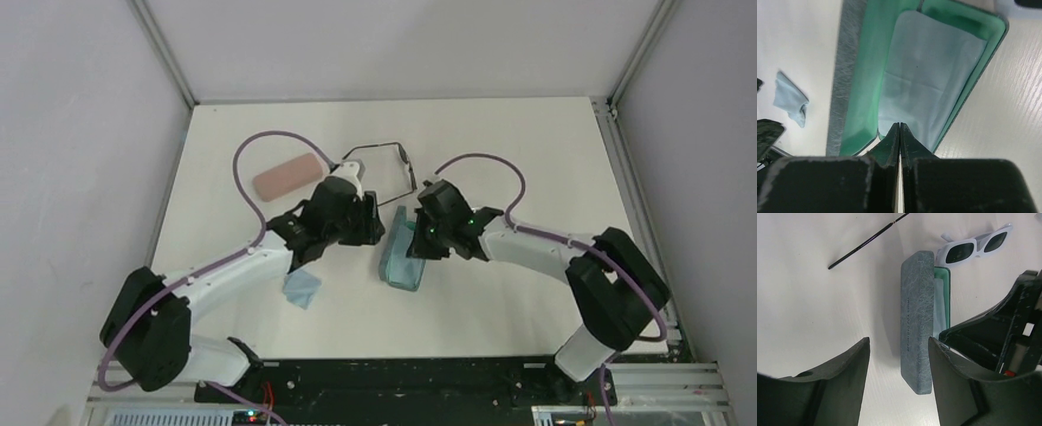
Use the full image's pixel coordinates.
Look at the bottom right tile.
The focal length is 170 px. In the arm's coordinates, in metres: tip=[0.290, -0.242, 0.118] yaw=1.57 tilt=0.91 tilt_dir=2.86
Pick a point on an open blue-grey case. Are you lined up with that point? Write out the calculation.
Open blue-grey case: pixel (916, 319)
Going straight down, the gripper lands at: (875, 332)
Offset right in the image ~ 0.031 m
Offset up in the image ~ 0.018 m
Image right, in the arm's axes = (cos(yaw), sin(yaw)) = (cos(1.57), sin(1.57)) = (0.001, 1.000)
Image up, in the arm's axes = (-sin(yaw), cos(yaw)) = (-1.000, 0.001)
Move = offset right * image right + offset up * image up = 0.031 * (0.001, 1.000) + 0.018 * (-1.000, 0.001) = (-0.018, 0.031) m
New position = tip + move = (0.290, -0.242) + (-0.018, 0.031) = (0.272, -0.211) m
Length of the move = sqrt((-0.018)**2 + 0.031**2) = 0.036 m
Lined up (within 0.02 m)? 0.036 >= 0.02, so no
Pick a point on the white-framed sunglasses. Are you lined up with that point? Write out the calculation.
White-framed sunglasses: pixel (977, 246)
Going straight down, the gripper lands at: (875, 332)
Offset right in the image ~ 0.167 m
Offset up in the image ~ 0.136 m
Image right, in the arm's axes = (cos(yaw), sin(yaw)) = (cos(1.57), sin(1.57)) = (0.001, 1.000)
Image up, in the arm's axes = (-sin(yaw), cos(yaw)) = (-1.000, 0.001)
Move = offset right * image right + offset up * image up = 0.167 * (0.001, 1.000) + 0.136 * (-1.000, 0.001) = (-0.136, 0.167) m
New position = tip + move = (0.290, -0.242) + (-0.136, 0.167) = (0.154, -0.075) m
Length of the move = sqrt((-0.136)**2 + 0.167**2) = 0.215 m
Lined up (within 0.02 m)? 0.215 >= 0.02, so no
